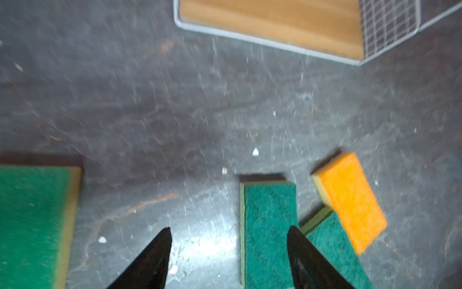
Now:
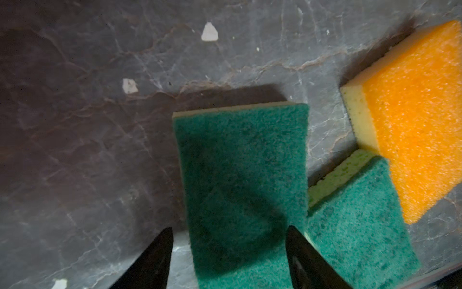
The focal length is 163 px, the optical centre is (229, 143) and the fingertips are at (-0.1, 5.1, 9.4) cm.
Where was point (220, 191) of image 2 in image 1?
[260, 219]
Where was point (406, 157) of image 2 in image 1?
[346, 212]
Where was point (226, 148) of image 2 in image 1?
[263, 200]
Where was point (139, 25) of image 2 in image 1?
[231, 149]
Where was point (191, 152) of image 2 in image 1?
[250, 200]
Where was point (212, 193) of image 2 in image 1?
[257, 220]
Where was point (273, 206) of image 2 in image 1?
[283, 230]
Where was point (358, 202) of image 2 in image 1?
[325, 235]
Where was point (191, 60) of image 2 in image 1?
[248, 162]
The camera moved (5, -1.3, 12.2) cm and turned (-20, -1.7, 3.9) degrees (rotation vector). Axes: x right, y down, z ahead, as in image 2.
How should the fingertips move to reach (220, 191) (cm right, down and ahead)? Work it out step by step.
In image 1: (260, 219)
Lens distortion: small
Without the rotation = (260, 219) rotated by (20, 1.7, -3.9) degrees = (265, 155)
Disparity in x = 265 - 220 = 45 px
Pixels from centre = 265 - 229 = 36 px
Depth = (focal length * move right - pixels from centre * move ahead) / disparity = (163 * 5 - 36 * 12.2) / 45 = (815 - 439.2) / 45 = 375.8 / 45 = 8.4 cm
Right of the camera ≈ -0.4 cm
Down from the camera ≈ 2.3 cm
Offset = (right, down, depth) - fingertips = (-0.4, 2.3, 8.4) - (-0.1, 5.1, 9.4) = (-0.3, -2.8, -1.0) cm
Between the fingers? no
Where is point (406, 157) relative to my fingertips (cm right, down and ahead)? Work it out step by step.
In image 1: (346, 212)
Lens distortion: small
Without the rotation = (346, 212) rotated by (20, 1.7, -3.9) degrees = (347, 145)
Disparity in x = 347 - 406 = -59 px
Pixels from centre = 347 - 229 = 118 px
Depth = (focal length * move right - pixels from centre * move ahead) / disparity = (163 * 5 - 118 * 12.2) / (-59) = (815 - 1439.6) / (-59) = -624.6 / (-59) = 10.6 cm
Right of the camera = (x - centre x) * depth / focal length = (406 - 229) * 10.6 / 163 = 11.5 cm
Down from the camera = (y - centre y) * depth / focal length = (157 - 143) * 10.6 / 163 = 0.9 cm
Offset = (right, down, depth) - fingertips = (11.5, 0.9, 10.6) - (-0.1, 5.1, 9.4) = (11.6, -4.2, 1.2) cm
Between the fingers? no
